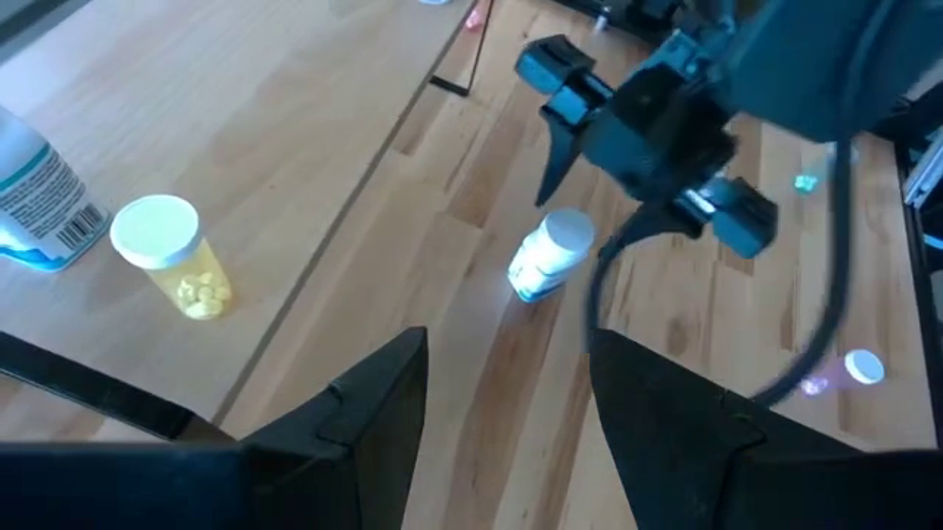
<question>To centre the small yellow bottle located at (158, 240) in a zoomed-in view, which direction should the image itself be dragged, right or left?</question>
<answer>Right.</answer>
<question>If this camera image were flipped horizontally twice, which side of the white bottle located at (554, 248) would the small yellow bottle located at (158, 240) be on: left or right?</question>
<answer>Left.</answer>
